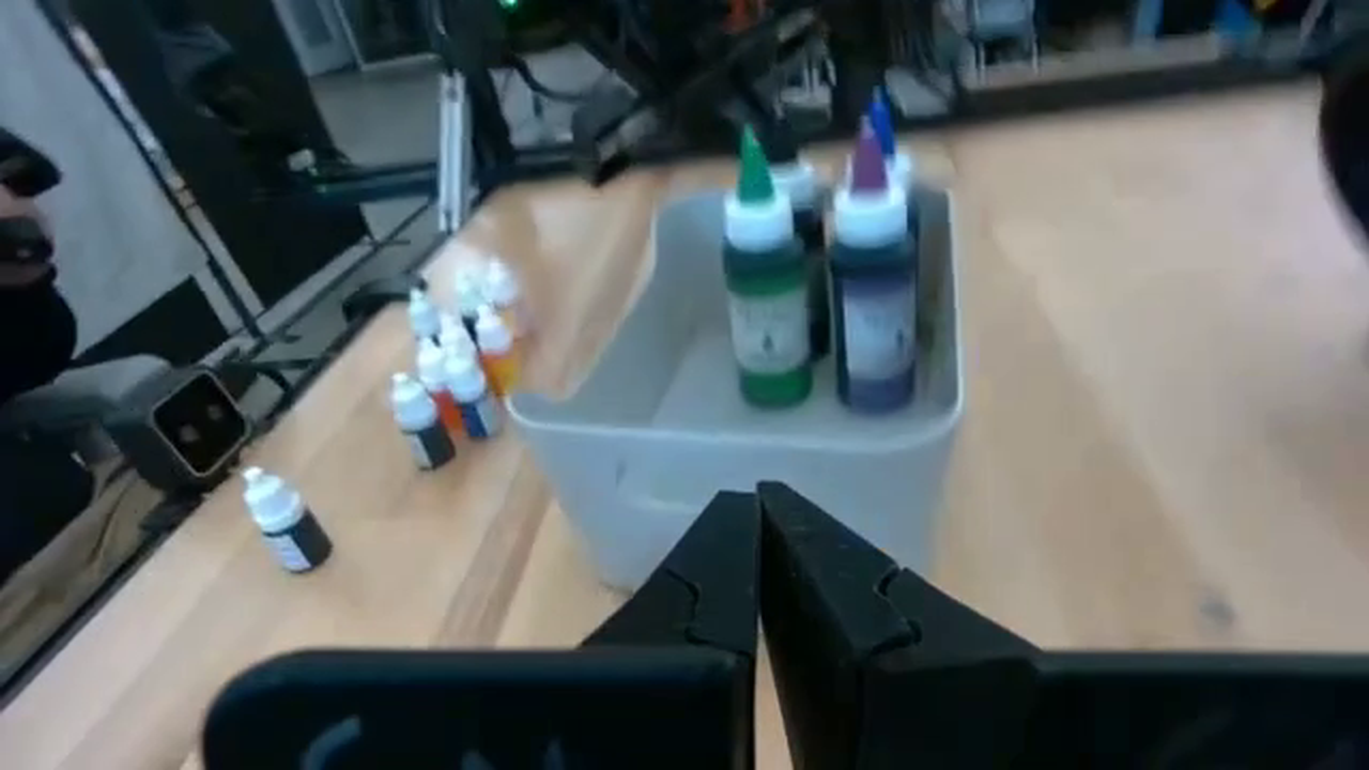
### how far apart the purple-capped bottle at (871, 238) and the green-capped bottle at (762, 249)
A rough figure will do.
About 4cm

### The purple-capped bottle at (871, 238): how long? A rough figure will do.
About 11cm

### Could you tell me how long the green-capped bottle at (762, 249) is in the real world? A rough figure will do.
About 12cm

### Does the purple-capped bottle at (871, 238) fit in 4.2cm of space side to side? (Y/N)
Y

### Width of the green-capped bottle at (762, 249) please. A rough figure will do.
About 3cm

